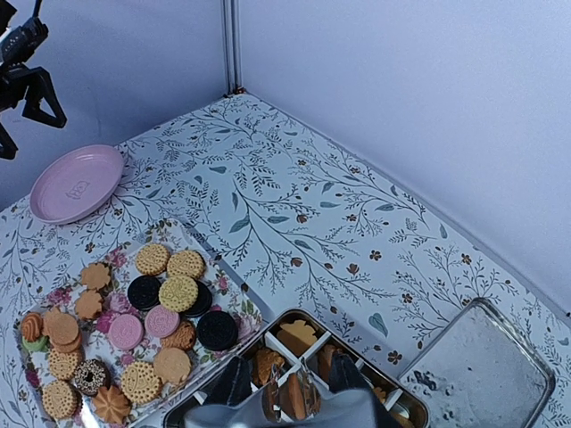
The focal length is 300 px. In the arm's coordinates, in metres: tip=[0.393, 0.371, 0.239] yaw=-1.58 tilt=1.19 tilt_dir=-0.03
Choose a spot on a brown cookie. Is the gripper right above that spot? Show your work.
Brown cookie: at (183, 339)
Where the gripper would land: (283, 418)
Offset right in the picture ≈ -0.109 m
Offset up in the picture ≈ 0.081 m
Picture right, in the arm's axes = (cos(yaw), sin(yaw)) = (cos(-1.58), sin(-1.58)) = (-0.009, -1.000)
Picture up, in the arm's axes = (-sin(yaw), cos(yaw)) = (1.000, -0.009)
Move = offset right * picture right + offset up * picture up = -0.109 * (-0.009, -1.000) + 0.081 * (1.000, -0.009) = (0.082, 0.108) m
Target = tip + move = (0.393, 0.371) + (0.082, 0.108) = (0.475, 0.479) m
Length of the move = sqrt(0.082^2 + 0.108^2) = 0.136 m
Lined up (within 0.02 m)? 0.136 >= 0.02, so no
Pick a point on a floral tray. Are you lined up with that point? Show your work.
Floral tray: at (228, 299)
Where the gripper would land: (283, 418)
Offset right in the picture ≈ -0.063 m
Offset up in the picture ≈ 0.138 m
Picture right, in the arm's axes = (cos(yaw), sin(yaw)) = (cos(-1.58), sin(-1.58)) = (-0.009, -1.000)
Picture up, in the arm's axes = (-sin(yaw), cos(yaw)) = (1.000, -0.009)
Move = offset right * picture right + offset up * picture up = -0.063 * (-0.009, -1.000) + 0.138 * (1.000, -0.009) = (0.139, 0.062) m
Target = tip + move = (0.393, 0.371) + (0.139, 0.062) = (0.532, 0.433) m
Length of the move = sqrt(0.139^2 + 0.062^2) = 0.152 m
Lined up (within 0.02 m)? 0.152 >= 0.02, so no
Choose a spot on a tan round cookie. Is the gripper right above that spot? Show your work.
Tan round cookie: at (152, 260)
Where the gripper would land: (283, 418)
Offset right in the picture ≈ -0.168 m
Offset up in the picture ≈ 0.180 m
Picture right, in the arm's axes = (cos(yaw), sin(yaw)) = (cos(-1.58), sin(-1.58)) = (-0.009, -1.000)
Picture up, in the arm's axes = (-sin(yaw), cos(yaw)) = (1.000, -0.009)
Move = offset right * picture right + offset up * picture up = -0.168 * (-0.009, -1.000) + 0.180 * (1.000, -0.009) = (0.182, 0.166) m
Target = tip + move = (0.393, 0.371) + (0.182, 0.166) = (0.575, 0.537) m
Length of the move = sqrt(0.182^2 + 0.166^2) = 0.246 m
Lined up (within 0.02 m)? 0.246 >= 0.02, so no
